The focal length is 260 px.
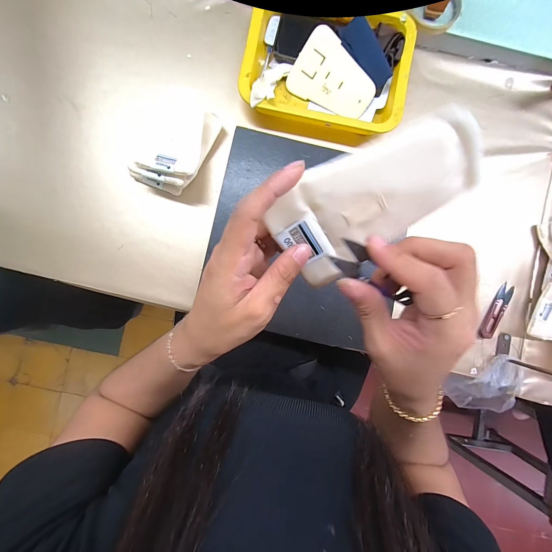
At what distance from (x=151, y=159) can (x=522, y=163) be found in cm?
61.1

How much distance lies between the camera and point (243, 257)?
162 mm

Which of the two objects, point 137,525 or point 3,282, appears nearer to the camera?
point 137,525

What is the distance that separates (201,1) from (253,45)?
0.474 feet

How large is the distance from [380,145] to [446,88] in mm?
441

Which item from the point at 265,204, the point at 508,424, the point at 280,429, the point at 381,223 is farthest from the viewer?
the point at 508,424

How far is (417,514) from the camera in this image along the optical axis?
0.189 meters

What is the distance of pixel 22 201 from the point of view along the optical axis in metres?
0.416

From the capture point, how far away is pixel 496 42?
1.387 ft

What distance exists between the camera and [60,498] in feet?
0.553

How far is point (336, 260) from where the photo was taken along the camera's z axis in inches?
5.96

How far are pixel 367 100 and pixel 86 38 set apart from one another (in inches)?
18.62

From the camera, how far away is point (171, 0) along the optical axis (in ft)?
1.403

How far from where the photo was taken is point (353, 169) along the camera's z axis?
158mm

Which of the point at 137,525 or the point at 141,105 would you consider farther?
the point at 141,105

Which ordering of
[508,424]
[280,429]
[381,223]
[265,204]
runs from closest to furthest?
[265,204] → [381,223] → [280,429] → [508,424]

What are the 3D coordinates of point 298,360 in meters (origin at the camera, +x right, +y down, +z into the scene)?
(0.041, 0.151, 0.462)

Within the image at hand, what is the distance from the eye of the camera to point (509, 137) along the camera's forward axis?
0.450m

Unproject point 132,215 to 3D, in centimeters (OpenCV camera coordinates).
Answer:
(-23.8, -10.0, 42.7)

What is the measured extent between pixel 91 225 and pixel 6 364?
1180mm

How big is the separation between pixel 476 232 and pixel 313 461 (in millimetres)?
458

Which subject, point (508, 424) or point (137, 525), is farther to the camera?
point (508, 424)

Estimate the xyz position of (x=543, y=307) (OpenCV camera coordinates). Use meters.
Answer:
(0.423, 0.050, 0.407)
